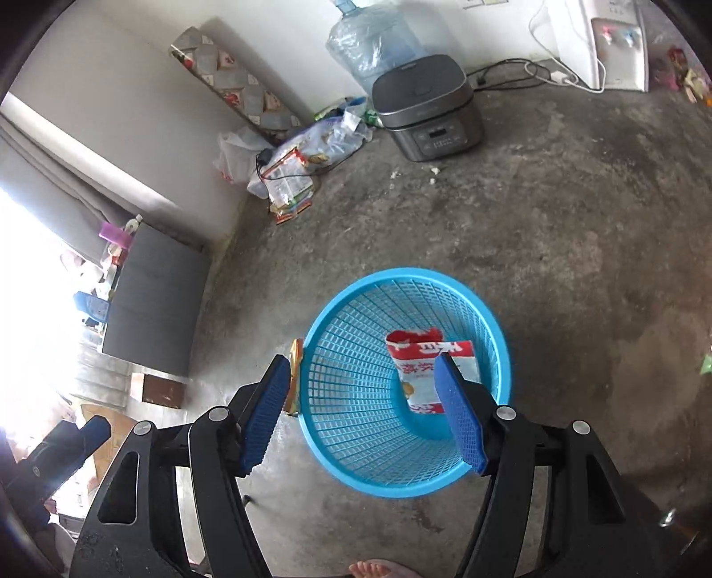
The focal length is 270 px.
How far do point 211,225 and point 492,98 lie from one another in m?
1.179

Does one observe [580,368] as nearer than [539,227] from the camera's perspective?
Yes

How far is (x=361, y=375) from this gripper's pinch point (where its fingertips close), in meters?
0.293

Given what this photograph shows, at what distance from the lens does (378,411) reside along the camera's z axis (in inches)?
15.60

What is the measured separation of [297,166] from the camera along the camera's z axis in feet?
2.814

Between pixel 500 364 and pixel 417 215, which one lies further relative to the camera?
pixel 417 215

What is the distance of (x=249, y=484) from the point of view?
0.574 metres

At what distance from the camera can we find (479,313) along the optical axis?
0.253 metres

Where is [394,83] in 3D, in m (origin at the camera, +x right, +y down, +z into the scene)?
(0.078, -0.524, 0.539)

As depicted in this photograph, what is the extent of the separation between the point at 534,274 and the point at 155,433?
526 mm

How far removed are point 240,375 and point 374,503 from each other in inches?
20.99

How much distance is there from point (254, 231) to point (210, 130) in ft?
1.920

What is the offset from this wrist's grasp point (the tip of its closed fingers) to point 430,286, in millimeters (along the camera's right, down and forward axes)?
(77, -42, 182)

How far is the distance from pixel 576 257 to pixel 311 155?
32.93 inches

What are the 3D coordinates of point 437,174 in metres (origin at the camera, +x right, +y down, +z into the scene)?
(0.184, -0.290, 0.619)

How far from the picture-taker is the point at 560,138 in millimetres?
459

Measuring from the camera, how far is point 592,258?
363 millimetres

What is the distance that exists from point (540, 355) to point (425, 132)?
20.03 inches

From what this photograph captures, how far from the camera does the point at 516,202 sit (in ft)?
1.587

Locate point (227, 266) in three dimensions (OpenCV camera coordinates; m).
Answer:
(-0.555, -0.102, 1.025)

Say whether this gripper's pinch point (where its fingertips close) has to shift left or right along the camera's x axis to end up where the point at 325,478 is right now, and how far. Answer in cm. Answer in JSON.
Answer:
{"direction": "left", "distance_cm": 8.1}

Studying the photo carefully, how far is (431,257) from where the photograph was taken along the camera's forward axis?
0.550 meters

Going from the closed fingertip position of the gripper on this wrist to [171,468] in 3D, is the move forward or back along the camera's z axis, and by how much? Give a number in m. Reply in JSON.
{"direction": "back", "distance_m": 0.073}

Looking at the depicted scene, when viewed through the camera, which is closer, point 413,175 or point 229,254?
point 413,175

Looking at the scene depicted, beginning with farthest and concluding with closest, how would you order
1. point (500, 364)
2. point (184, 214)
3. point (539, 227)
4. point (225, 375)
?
point (184, 214) > point (225, 375) > point (539, 227) > point (500, 364)

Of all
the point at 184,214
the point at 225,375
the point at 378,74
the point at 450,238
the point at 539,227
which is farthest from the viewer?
the point at 184,214

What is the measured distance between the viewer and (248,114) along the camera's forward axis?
3.059 ft
